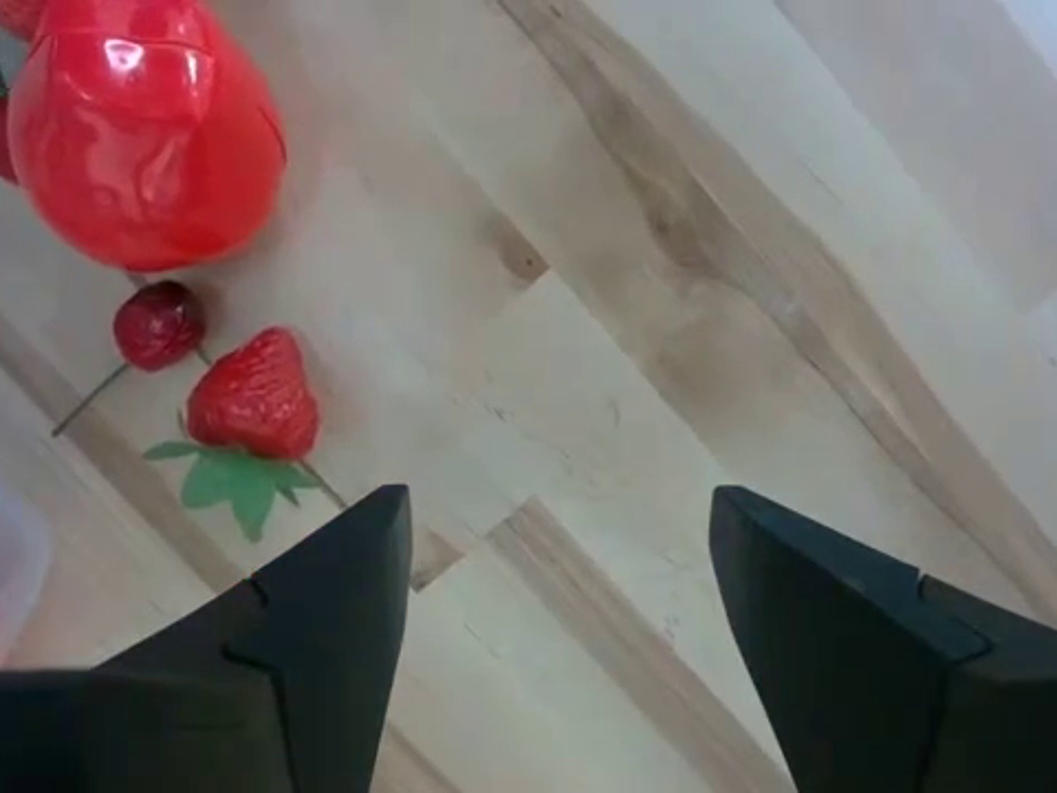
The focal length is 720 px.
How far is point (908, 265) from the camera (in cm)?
19.2
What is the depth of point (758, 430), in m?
0.20
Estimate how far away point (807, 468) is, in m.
0.20
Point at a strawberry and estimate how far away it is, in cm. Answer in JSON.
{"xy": [254, 397], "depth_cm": 17.0}
